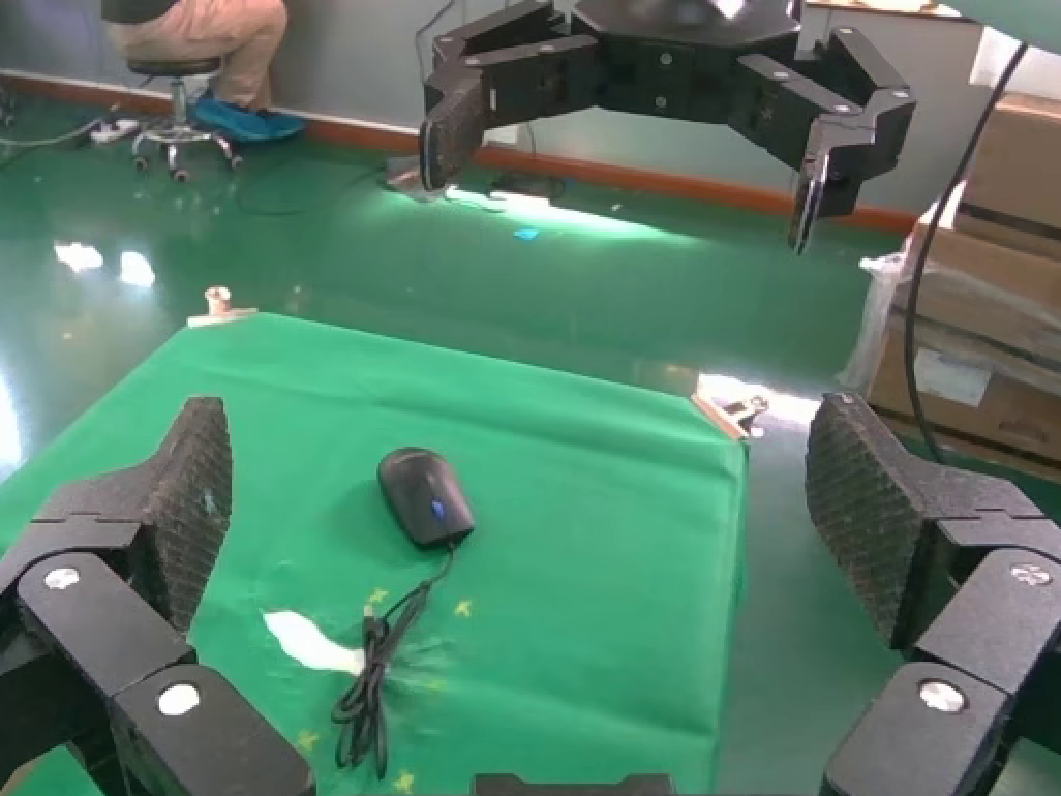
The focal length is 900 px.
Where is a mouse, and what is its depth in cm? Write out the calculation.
Pixel: (425, 495)
Endpoints: (392, 514), (458, 480)
Apparent size = √((458 - 392)² + (514 - 480)²) = 74 px
Physical size ≈ 5.9 cm
Distance = focal length × physical size / apparent size = 900 × 5.9 / 74 = 71.8 cm
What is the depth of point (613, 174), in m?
2.85
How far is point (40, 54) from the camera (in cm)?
328.9
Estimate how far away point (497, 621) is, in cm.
64.5
